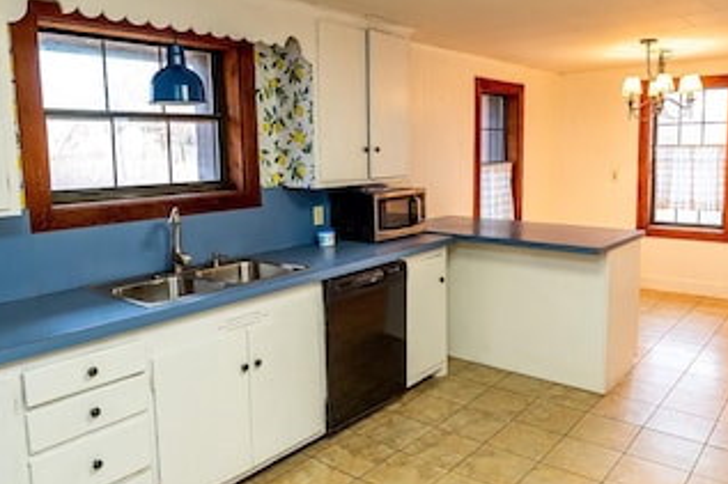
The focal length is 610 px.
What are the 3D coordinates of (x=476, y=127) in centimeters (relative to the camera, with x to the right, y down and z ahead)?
(99, -100, 514)

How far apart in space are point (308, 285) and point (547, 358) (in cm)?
168

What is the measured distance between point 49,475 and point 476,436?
1875 millimetres

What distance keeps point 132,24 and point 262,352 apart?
1.56 m

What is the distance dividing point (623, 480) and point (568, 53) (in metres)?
3.42

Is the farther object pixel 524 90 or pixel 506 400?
pixel 524 90

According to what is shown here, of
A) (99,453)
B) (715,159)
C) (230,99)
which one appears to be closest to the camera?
(99,453)

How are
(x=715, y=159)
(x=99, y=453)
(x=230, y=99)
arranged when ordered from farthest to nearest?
1. (x=715, y=159)
2. (x=230, y=99)
3. (x=99, y=453)

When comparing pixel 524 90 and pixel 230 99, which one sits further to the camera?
pixel 524 90

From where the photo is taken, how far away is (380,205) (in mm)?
3608

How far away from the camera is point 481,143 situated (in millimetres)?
5238

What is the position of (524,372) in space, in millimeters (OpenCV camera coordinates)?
(1042, 823, 3844)

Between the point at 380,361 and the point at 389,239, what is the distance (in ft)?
2.47

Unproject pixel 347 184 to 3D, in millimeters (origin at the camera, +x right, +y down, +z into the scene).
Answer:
(-73, -348, 3630)

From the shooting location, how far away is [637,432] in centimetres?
307

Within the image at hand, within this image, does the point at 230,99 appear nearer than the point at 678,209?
Yes

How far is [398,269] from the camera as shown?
339cm

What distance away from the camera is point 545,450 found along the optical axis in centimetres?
294

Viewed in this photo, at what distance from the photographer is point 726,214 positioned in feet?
17.5

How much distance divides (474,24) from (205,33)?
5.50ft

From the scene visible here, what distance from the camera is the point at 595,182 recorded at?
6106 mm

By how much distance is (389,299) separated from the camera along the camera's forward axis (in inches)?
132

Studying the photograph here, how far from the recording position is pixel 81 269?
276 centimetres
